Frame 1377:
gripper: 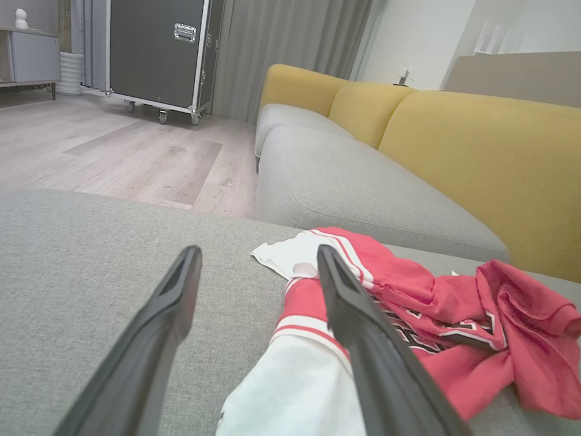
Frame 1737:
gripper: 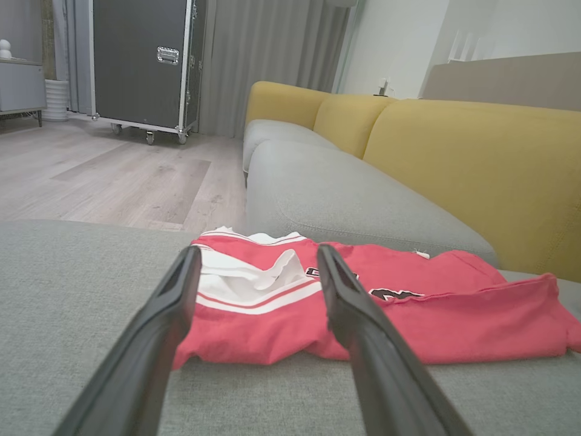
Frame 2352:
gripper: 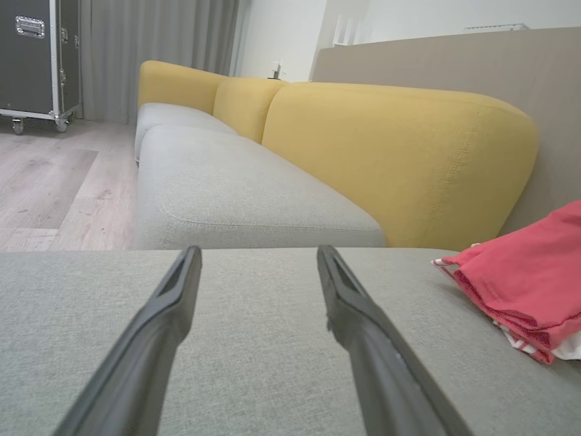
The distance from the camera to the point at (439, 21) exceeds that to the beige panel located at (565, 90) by 0.64 m.
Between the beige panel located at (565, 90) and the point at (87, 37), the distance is 3.54 m.
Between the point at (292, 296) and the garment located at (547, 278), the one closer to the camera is the point at (292, 296).
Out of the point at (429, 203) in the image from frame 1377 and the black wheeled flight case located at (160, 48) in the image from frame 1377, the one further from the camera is the black wheeled flight case located at (160, 48) in the image from frame 1377.
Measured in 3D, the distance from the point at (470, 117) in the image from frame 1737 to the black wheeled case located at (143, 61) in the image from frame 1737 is 2.23 m.
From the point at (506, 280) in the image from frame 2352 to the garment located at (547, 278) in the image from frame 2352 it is 0.05 m.
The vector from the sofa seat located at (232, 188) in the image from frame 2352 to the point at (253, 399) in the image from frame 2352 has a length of 0.52 m.
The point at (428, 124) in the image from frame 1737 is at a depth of 1.20 m.
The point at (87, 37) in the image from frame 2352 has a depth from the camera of 2.66 m.
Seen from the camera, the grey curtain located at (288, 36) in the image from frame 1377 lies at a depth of 3.26 m.
